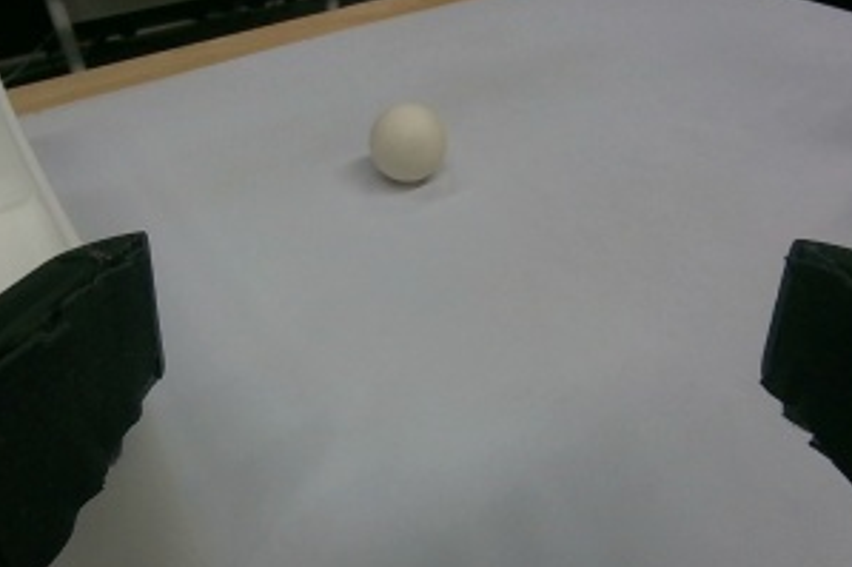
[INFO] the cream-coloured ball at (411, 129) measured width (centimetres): 4
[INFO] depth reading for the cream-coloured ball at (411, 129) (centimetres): 30
